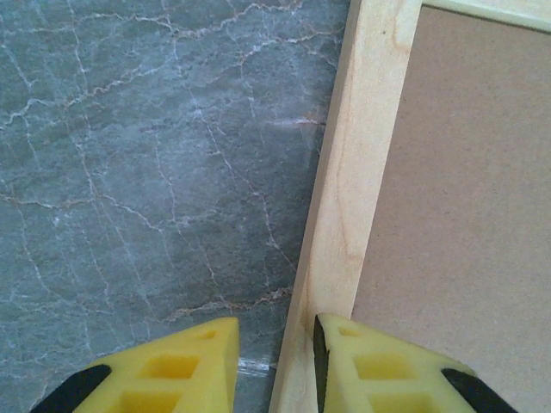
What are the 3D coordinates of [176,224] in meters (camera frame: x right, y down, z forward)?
(-0.029, 0.005, 0.104)

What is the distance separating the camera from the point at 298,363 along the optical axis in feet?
0.346

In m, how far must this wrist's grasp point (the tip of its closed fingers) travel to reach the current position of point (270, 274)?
0.019

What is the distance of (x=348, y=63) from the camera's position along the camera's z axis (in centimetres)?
9.4

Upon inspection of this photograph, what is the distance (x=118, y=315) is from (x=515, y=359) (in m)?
0.134

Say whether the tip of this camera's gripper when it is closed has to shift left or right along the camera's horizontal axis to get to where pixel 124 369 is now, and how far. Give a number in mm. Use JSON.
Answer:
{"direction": "left", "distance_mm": 29}

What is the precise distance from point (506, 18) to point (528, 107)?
0.027 meters

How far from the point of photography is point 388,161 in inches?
3.98

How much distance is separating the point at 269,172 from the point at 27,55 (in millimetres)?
76

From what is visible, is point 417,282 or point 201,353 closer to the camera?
point 201,353

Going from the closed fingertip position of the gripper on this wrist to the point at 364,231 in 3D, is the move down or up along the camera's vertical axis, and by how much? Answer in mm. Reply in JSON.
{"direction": "up", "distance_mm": 27}

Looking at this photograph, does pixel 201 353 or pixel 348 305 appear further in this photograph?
pixel 348 305

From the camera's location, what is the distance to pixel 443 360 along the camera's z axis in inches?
2.56

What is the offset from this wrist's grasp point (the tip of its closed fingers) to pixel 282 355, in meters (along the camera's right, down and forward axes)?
(0.003, 0.014, 0.016)

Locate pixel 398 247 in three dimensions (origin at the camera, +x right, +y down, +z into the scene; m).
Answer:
(0.040, 0.013, 0.106)

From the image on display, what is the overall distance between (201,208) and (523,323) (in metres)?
0.114

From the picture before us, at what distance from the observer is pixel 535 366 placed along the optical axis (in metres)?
0.116

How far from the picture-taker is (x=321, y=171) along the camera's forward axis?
0.101 metres

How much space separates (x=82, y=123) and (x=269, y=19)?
6.2 centimetres

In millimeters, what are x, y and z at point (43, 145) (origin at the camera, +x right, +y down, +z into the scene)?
(-67, -18, 98)

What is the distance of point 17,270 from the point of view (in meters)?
0.103

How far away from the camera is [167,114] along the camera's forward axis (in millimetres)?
99

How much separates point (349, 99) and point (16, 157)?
0.098 m

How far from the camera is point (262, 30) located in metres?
0.096
